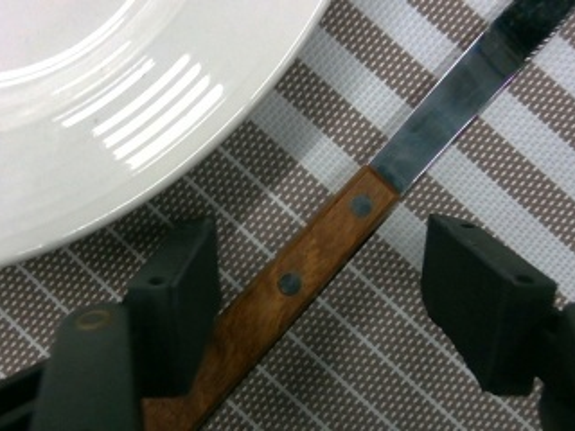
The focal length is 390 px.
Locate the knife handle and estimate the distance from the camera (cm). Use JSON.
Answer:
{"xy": [306, 264], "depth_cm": 9.1}

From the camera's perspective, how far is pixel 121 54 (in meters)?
0.103

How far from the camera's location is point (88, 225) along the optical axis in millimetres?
79

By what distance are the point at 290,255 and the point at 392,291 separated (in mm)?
36

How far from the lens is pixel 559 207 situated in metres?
0.110

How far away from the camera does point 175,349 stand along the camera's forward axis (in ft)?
0.216

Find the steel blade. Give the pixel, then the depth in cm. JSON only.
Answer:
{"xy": [457, 99], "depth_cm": 10.8}

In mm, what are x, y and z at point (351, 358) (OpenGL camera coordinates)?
(18, -40, -109)

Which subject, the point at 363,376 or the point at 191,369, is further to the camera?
the point at 363,376

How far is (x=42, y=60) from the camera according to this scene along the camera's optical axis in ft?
0.348

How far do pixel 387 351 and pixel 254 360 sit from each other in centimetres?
4.0

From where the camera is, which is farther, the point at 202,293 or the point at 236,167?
the point at 236,167

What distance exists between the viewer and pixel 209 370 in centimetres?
9.1

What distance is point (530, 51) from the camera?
10.8 centimetres

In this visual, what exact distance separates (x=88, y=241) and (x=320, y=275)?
0.067m

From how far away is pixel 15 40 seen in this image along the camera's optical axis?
10.6 cm

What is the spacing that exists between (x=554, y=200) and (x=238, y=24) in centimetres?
9.8

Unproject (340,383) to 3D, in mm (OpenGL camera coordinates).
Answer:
(15, -47, -108)
